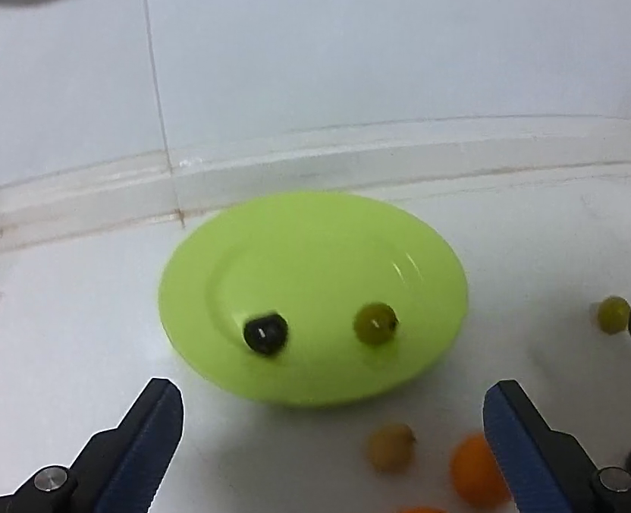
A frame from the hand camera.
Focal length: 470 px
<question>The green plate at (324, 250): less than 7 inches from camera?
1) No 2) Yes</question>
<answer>1</answer>
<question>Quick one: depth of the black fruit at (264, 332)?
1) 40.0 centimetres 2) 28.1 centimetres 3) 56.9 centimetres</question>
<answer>2</answer>
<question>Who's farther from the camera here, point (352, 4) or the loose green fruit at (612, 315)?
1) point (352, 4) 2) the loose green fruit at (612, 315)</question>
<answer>1</answer>
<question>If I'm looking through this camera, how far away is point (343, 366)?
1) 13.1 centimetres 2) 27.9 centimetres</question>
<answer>2</answer>
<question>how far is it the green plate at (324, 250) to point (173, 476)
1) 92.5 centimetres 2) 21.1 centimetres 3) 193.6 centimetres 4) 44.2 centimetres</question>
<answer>2</answer>
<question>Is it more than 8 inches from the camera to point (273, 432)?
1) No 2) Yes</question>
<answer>2</answer>
